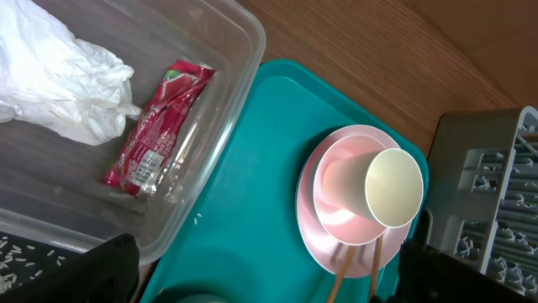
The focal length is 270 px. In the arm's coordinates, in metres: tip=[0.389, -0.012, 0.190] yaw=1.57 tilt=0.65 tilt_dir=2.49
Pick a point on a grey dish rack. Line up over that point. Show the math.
Grey dish rack: pixel (496, 194)
Spot straight below the gripper: (187, 193)
Error right in the image: about 0.346 m
Error up in the image: about -0.004 m
Image right, in the arm's axes = (cos(yaw), sin(yaw)) = (cos(1.57), sin(1.57)) = (0.001, 1.000)
Image up, in the arm's axes = (-sin(yaw), cos(yaw)) = (-1.000, 0.001)
Move = error right * image right + error up * image up = 0.346 * (0.001, 1.000) + (-0.004) * (-1.000, 0.001) = (0.004, 0.346) m
New position = tip + move = (0.389, -0.012) + (0.004, 0.346) = (0.393, 0.334) m
Length of the move = sqrt(0.004^2 + 0.346^2) = 0.346 m
Lined up before the move (within 0.02 m)? 0.346 >= 0.02, so no
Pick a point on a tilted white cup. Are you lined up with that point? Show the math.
Tilted white cup: pixel (393, 187)
Spot straight below the gripper: (187, 193)
Error right in the image: about 0.179 m
Error up in the image: about 0.008 m
Image right, in the arm's axes = (cos(yaw), sin(yaw)) = (cos(1.57), sin(1.57)) = (0.001, 1.000)
Image up, in the arm's axes = (-sin(yaw), cos(yaw)) = (-1.000, 0.001)
Move = error right * image right + error up * image up = 0.179 * (0.001, 1.000) + 0.008 * (-1.000, 0.001) = (-0.008, 0.179) m
New position = tip + move = (0.389, -0.012) + (-0.008, 0.179) = (0.381, 0.167) m
Length of the move = sqrt((-0.008)^2 + 0.179^2) = 0.179 m
Lined up (within 0.02 m)? 0.179 >= 0.02, so no
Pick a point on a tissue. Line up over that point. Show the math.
Tissue: pixel (59, 84)
Spot straight below the gripper: (187, 193)
Error right in the image: about -0.099 m
Error up in the image: about 0.086 m
Image right, in the arm's axes = (cos(yaw), sin(yaw)) = (cos(1.57), sin(1.57)) = (0.001, 1.000)
Image up, in the arm's axes = (-sin(yaw), cos(yaw)) = (-1.000, 0.001)
Move = error right * image right + error up * image up = -0.099 * (0.001, 1.000) + 0.086 * (-1.000, 0.001) = (-0.086, -0.099) m
New position = tip + move = (0.389, -0.012) + (-0.086, -0.099) = (0.303, -0.111) m
Length of the move = sqrt((-0.086)^2 + (-0.099)^2) = 0.131 m
Lined up before the move (within 0.02 m)? 0.131 >= 0.02, so no
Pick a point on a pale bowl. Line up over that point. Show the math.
Pale bowl: pixel (343, 225)
Spot straight below the gripper: (187, 193)
Error right in the image: about 0.182 m
Error up in the image: about -0.044 m
Image right, in the arm's axes = (cos(yaw), sin(yaw)) = (cos(1.57), sin(1.57)) = (0.001, 1.000)
Image up, in the arm's axes = (-sin(yaw), cos(yaw)) = (-1.000, 0.001)
Move = error right * image right + error up * image up = 0.182 * (0.001, 1.000) + (-0.044) * (-1.000, 0.001) = (0.044, 0.182) m
New position = tip + move = (0.389, -0.012) + (0.044, 0.182) = (0.433, 0.170) m
Length of the move = sqrt(0.044^2 + 0.182^2) = 0.187 m
Lined up before the move (within 0.02 m)? 0.187 >= 0.02, so no
